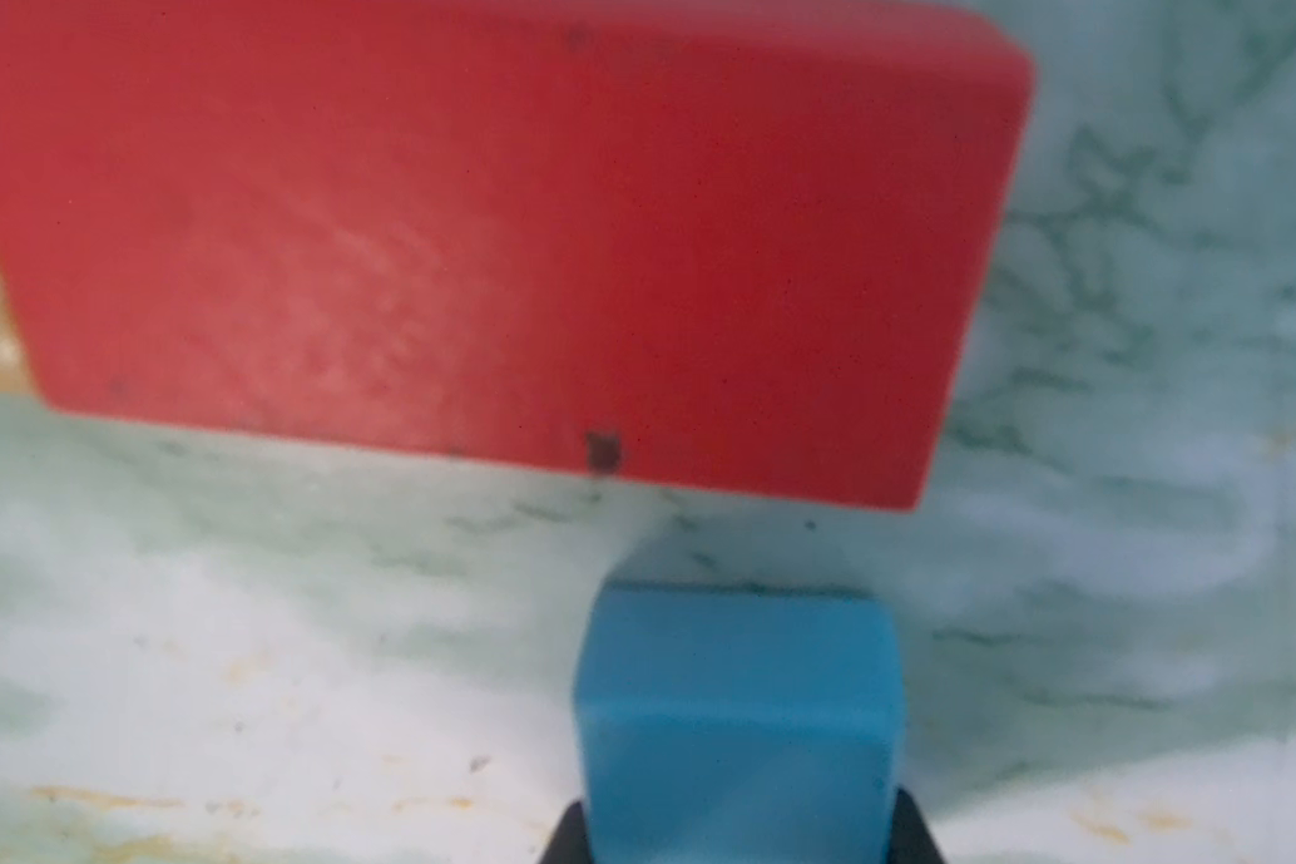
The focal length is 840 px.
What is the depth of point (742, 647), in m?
0.08
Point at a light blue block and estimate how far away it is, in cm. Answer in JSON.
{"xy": [740, 694], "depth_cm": 7.3}
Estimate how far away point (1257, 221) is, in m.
0.06
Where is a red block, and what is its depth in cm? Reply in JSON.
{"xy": [414, 192], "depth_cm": 5.0}
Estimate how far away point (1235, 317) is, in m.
0.07
